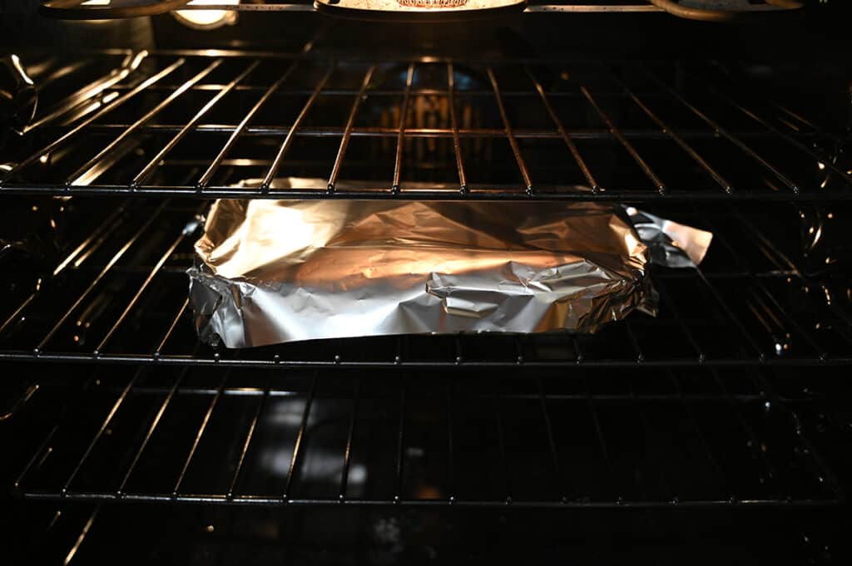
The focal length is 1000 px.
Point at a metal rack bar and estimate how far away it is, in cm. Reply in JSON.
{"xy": [142, 121], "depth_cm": 81.0}
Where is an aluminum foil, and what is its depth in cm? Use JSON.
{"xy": [423, 268], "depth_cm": 78.6}
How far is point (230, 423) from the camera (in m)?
0.941
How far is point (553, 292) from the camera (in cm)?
77.9
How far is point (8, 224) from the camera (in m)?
0.777
